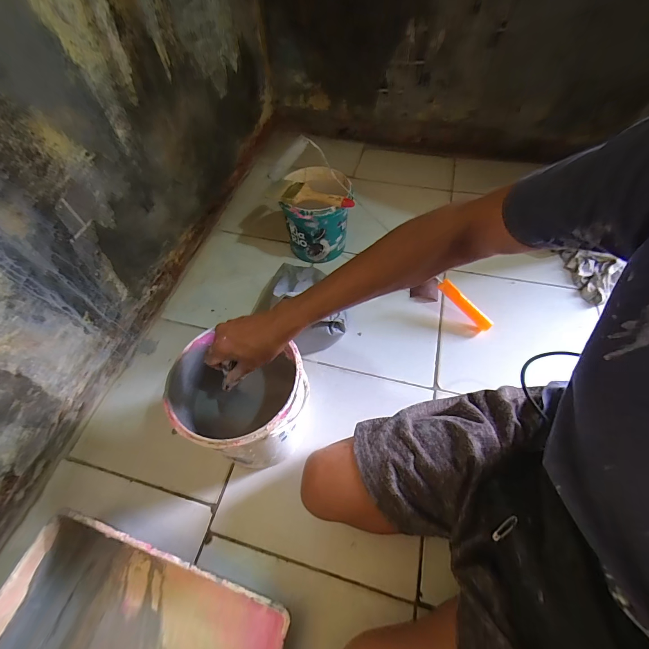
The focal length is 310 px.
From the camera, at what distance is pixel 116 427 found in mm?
592

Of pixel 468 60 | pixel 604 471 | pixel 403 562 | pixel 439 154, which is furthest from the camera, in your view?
pixel 439 154

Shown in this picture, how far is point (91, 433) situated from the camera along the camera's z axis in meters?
0.583

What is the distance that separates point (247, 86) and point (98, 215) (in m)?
0.614

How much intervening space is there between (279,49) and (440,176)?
636mm

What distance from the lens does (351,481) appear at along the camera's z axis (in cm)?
40.9

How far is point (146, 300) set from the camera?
68.0 cm

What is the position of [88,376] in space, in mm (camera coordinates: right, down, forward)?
(-446, 98, 586)

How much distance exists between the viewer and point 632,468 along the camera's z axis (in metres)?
0.244

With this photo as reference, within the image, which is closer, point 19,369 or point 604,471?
point 604,471

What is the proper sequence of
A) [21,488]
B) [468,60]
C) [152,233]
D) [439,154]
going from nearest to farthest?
[21,488] → [152,233] → [468,60] → [439,154]

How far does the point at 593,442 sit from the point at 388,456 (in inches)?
8.48

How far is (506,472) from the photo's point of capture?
0.342m

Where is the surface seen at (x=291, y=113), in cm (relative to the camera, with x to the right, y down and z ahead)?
(-11.1, -71.6, 105.6)

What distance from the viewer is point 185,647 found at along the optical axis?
406 mm

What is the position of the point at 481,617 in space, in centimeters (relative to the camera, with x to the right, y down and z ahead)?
(16.3, 30.5, 32.4)

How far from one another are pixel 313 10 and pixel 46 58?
2.192 feet

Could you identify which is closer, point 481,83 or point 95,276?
point 95,276

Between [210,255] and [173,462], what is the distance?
49.5 cm

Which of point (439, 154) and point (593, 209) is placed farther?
point (439, 154)

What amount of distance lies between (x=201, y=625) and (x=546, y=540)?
0.440m

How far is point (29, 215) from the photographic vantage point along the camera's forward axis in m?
0.442

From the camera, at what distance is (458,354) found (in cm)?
64.8
